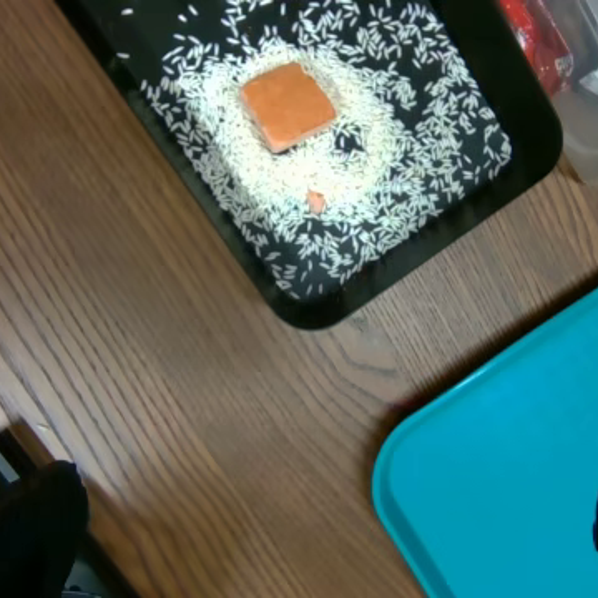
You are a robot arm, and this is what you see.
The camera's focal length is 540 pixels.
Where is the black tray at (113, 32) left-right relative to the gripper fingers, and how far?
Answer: It comes to 12.1 cm left.
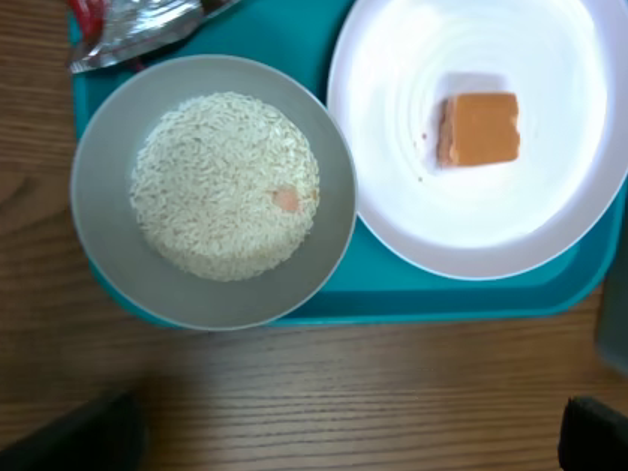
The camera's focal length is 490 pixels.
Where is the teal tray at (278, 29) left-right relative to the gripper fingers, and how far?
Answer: It comes to 3.7 cm left.
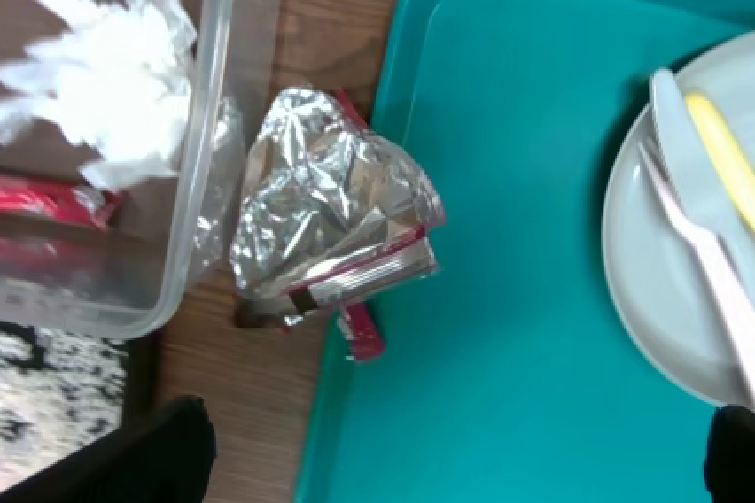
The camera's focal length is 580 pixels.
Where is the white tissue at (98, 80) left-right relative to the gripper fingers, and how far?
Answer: It comes to 14.9 cm left.
